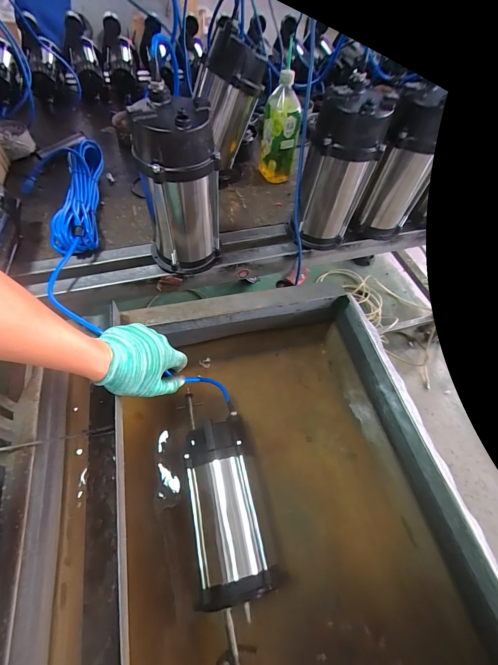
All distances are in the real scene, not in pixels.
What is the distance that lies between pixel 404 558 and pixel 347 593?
0.110 meters

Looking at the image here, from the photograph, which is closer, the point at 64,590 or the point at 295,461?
the point at 64,590

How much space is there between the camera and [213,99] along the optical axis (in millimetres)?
596

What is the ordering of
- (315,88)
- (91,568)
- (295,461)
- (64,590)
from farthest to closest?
(315,88) → (295,461) → (64,590) → (91,568)

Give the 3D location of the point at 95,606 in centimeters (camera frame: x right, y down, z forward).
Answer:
(-16.7, 29.8, 31.5)

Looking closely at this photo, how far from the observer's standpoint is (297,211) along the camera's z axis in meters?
0.592

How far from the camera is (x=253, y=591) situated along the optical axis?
0.399 metres

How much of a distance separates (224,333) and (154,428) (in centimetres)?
23.0

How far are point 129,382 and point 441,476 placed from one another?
0.454m

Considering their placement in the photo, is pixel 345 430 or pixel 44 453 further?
pixel 345 430

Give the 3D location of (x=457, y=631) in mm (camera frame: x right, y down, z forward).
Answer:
(304, 436, 422)

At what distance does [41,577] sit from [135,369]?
27.7 cm

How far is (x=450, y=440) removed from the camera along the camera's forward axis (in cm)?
116.5

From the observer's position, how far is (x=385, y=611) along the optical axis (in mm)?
451

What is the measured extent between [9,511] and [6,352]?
0.233 meters

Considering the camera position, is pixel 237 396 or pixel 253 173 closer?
pixel 237 396

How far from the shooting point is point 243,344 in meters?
0.634

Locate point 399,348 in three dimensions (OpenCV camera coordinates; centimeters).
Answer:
(73.5, 8.0, 141.8)

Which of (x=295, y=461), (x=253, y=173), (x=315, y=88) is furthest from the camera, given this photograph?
(x=315, y=88)

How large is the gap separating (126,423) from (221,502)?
24.6 cm

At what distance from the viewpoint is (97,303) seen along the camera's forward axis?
576 millimetres

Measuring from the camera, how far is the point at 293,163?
2.347ft

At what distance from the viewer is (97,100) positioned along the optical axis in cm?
85.0
